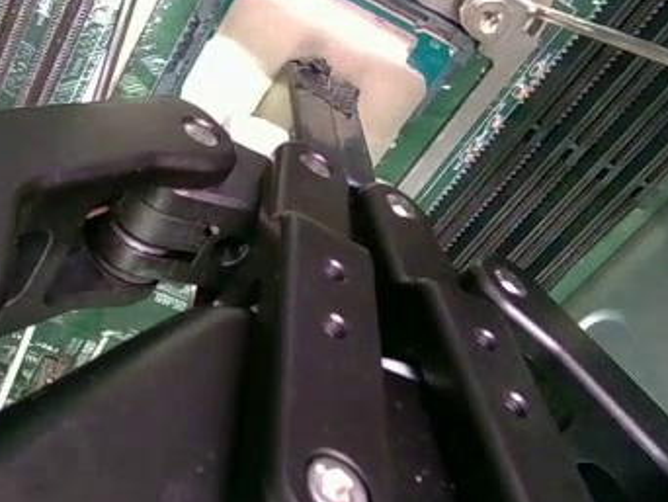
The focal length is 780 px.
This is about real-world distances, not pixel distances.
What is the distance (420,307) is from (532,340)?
22mm

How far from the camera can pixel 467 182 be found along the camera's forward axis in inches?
6.97

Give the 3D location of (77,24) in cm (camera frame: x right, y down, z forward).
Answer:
(-5.0, -4.4, 14.3)

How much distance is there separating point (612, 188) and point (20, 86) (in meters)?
0.131

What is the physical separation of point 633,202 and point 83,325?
5.40 inches

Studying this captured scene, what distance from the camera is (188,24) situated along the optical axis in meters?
0.145

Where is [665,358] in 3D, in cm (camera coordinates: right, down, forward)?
(7.1, 2.2, 17.8)

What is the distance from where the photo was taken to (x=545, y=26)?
15.4 cm

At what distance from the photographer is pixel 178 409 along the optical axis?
0.073 metres

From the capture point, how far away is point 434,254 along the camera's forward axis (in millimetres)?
123

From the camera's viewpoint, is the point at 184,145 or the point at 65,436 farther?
the point at 184,145

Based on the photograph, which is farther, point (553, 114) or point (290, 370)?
point (553, 114)

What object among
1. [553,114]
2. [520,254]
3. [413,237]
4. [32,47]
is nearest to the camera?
[413,237]

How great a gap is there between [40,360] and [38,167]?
0.133 meters

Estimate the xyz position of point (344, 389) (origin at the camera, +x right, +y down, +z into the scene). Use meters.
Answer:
(0.001, 0.013, 0.078)

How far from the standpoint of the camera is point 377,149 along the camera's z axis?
161 mm

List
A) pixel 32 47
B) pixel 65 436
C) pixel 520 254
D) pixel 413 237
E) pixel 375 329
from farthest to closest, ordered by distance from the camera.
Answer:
1. pixel 520 254
2. pixel 32 47
3. pixel 413 237
4. pixel 375 329
5. pixel 65 436

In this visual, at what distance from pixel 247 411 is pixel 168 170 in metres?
0.041

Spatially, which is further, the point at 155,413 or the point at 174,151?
the point at 174,151

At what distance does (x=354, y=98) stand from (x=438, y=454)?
0.082 metres

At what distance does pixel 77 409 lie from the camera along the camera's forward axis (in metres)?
0.066

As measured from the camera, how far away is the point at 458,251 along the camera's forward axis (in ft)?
0.621

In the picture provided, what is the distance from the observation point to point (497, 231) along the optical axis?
18.6 centimetres
